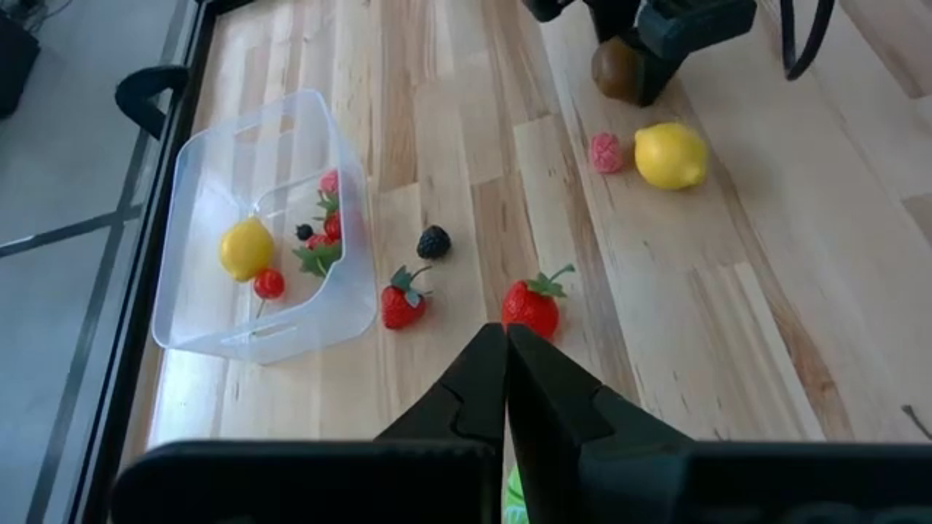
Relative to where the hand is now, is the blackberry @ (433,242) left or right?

left

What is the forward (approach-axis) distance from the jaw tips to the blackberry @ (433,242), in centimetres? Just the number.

23.8

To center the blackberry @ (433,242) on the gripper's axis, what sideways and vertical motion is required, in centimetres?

left 3.8, then down 4.7

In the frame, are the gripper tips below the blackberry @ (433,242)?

yes

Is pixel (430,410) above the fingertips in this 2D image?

no

